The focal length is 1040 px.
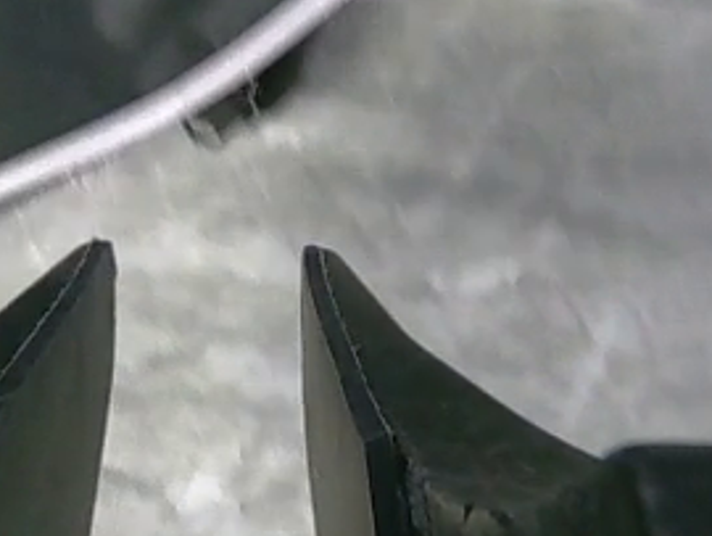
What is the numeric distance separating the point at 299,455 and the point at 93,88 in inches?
3.57

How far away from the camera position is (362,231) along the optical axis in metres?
0.20

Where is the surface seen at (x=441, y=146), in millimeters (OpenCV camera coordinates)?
(16, -23, 197)

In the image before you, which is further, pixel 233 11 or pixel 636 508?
pixel 233 11

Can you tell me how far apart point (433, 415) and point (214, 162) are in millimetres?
118

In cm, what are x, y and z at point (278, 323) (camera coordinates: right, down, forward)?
(-1.6, 1.1, 21.2)

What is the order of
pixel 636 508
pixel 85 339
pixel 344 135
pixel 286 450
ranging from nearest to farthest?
pixel 636 508, pixel 85 339, pixel 344 135, pixel 286 450

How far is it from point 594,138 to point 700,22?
0.03 metres

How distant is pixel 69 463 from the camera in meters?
0.12

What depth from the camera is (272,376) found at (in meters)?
0.22

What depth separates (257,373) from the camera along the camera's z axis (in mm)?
217

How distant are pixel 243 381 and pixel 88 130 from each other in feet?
0.21

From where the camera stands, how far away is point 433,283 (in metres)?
0.21

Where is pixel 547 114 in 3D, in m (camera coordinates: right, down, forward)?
(0.035, -0.029, 0.194)

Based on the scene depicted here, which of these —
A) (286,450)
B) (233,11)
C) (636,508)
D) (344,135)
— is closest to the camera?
(636,508)

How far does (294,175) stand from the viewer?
0.653ft

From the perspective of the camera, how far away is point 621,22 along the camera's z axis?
18.7 cm

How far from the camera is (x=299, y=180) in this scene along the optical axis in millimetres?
200

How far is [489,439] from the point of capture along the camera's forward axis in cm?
8.5

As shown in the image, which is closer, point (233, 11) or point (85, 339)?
point (85, 339)

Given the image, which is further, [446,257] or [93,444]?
[446,257]

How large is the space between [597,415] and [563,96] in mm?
67

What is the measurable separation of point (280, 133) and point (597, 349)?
0.249 feet
